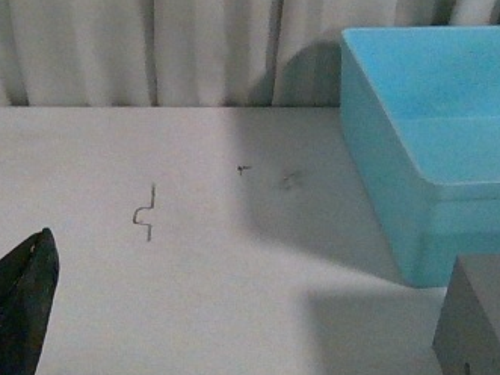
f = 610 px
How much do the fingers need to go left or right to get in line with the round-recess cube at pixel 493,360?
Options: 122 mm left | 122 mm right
122 mm right
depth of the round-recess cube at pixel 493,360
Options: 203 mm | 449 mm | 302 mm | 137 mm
302 mm
